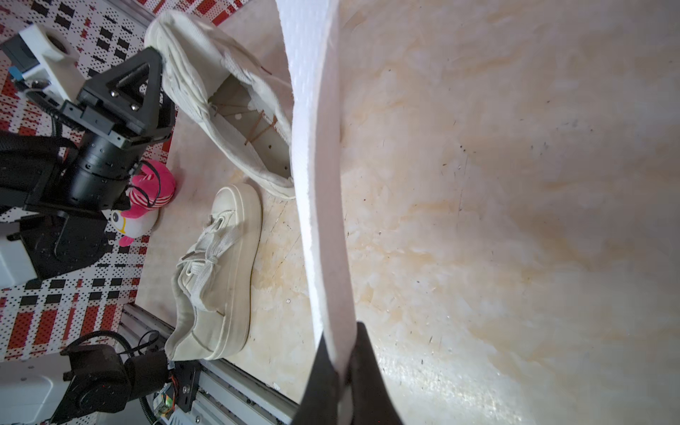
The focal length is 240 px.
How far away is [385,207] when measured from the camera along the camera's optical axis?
0.278 meters

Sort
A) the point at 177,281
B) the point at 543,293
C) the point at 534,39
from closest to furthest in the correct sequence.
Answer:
the point at 543,293 < the point at 534,39 < the point at 177,281

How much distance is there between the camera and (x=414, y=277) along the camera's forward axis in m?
0.246

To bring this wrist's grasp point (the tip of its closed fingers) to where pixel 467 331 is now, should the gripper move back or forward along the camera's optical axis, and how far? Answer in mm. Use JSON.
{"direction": "forward", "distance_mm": 118}

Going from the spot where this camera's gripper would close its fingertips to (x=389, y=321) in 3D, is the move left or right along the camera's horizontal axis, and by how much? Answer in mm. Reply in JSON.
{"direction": "right", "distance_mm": 49}

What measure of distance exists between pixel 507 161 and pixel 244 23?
62.4 cm

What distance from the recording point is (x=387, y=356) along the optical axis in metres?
0.247

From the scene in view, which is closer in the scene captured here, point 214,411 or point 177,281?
point 177,281

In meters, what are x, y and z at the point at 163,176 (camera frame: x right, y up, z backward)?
(-0.428, 0.072, -0.567)

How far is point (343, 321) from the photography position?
7.3cm

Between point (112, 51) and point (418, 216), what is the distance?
34.57 inches

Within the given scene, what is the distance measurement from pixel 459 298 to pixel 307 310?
0.606 feet

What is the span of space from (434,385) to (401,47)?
35.5 centimetres

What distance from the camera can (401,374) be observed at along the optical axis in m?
0.236

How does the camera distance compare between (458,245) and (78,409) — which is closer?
(458,245)

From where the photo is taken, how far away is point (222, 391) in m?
0.368

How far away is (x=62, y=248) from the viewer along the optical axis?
0.903ft

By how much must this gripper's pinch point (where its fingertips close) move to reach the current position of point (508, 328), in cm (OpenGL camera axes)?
(13.8, -4.2, -10.3)

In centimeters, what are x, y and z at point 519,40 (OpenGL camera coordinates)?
(17.2, 15.4, -23.2)

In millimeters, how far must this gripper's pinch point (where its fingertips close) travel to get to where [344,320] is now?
28

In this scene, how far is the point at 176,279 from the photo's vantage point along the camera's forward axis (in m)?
0.328

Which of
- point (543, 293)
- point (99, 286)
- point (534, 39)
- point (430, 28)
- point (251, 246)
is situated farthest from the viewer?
point (99, 286)

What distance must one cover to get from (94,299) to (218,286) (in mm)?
526

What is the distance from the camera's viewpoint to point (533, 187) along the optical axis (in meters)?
0.206

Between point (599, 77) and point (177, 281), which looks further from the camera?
point (177, 281)

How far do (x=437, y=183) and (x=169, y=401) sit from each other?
0.562 metres

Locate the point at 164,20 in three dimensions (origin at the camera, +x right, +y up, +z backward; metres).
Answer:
(-0.189, 0.187, -0.252)
